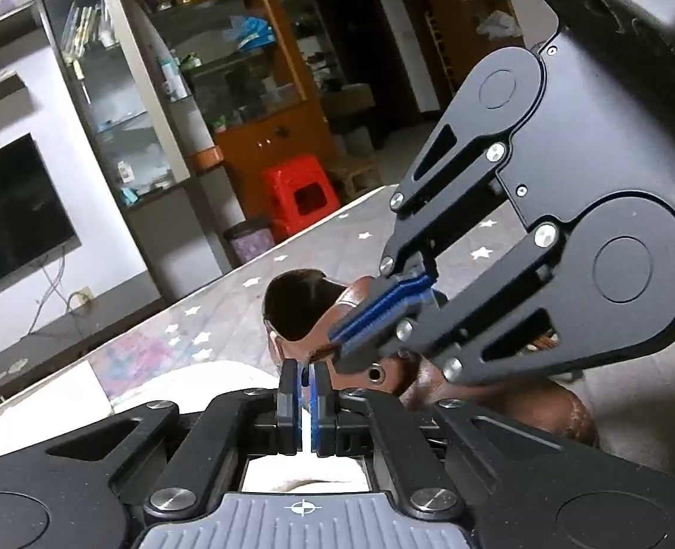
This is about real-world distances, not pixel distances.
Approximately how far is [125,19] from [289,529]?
214.6cm

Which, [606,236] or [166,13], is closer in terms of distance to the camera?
[606,236]

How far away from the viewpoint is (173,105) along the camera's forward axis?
1986 mm

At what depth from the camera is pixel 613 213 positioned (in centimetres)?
10.9

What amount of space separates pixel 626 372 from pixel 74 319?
2283 mm

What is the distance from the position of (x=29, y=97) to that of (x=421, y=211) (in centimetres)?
237.4

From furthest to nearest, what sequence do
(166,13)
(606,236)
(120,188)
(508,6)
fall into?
(508,6)
(166,13)
(120,188)
(606,236)

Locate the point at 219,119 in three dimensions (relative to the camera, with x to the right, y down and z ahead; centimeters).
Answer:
(-67.3, -90.0, 238.5)

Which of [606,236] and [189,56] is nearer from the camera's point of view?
[606,236]

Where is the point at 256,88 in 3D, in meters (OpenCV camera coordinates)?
(-0.485, -1.141, 2.498)

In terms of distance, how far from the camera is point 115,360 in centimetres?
48.5

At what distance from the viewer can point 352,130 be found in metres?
3.973

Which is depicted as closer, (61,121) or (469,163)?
(469,163)

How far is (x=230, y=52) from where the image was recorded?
2.335m

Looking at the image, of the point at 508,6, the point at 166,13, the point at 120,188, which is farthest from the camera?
the point at 508,6

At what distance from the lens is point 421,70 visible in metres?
4.276

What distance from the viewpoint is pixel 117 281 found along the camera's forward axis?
7.113ft

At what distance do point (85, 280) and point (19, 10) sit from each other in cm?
145.7

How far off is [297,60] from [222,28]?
507 millimetres

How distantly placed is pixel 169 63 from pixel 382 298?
223.3 centimetres

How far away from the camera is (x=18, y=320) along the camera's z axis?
6.286 feet

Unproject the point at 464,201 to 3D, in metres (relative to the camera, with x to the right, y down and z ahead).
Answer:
(0.048, -0.027, 0.159)

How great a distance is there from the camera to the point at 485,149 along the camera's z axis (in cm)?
16.2
